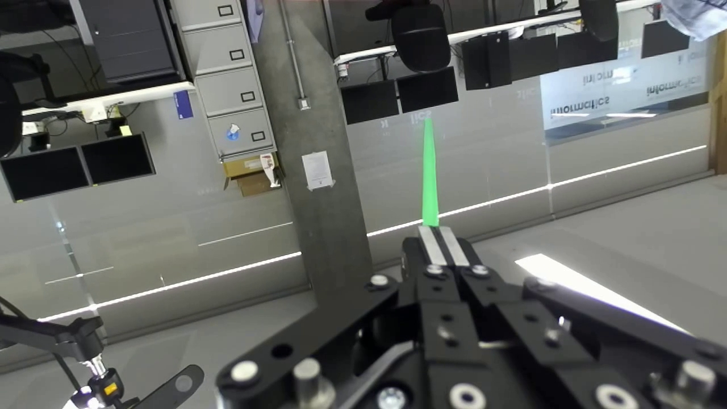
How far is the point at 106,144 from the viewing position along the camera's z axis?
3.127 meters

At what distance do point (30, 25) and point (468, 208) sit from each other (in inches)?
157.75

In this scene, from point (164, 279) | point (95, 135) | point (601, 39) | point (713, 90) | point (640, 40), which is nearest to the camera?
point (601, 39)

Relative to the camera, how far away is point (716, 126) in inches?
182.51

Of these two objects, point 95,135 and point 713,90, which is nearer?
point 95,135

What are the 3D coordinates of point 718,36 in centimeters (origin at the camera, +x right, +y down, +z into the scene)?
(398.1, -184.7, 429.6)

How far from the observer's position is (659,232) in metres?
3.669

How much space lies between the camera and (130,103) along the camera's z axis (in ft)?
10.758

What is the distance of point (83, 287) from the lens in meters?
3.647

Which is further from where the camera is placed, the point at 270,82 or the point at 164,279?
the point at 164,279

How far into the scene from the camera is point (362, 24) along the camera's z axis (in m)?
3.489

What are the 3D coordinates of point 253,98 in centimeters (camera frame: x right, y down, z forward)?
(-79.4, -80.1, 295.1)

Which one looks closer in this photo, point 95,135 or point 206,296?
point 95,135

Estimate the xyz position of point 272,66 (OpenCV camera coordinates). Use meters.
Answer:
(-0.667, -1.073, 3.040)

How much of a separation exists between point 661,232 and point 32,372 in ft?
19.422

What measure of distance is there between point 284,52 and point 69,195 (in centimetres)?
228.8

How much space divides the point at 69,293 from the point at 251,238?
68.34 inches

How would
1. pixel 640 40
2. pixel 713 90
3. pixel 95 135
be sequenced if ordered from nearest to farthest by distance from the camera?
pixel 95 135 → pixel 640 40 → pixel 713 90

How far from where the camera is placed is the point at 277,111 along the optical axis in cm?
311.7

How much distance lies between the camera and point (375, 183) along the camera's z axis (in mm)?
3978

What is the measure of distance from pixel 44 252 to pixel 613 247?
515.9 cm

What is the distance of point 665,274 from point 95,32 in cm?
442.7

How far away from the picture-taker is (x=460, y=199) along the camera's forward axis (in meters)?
4.218
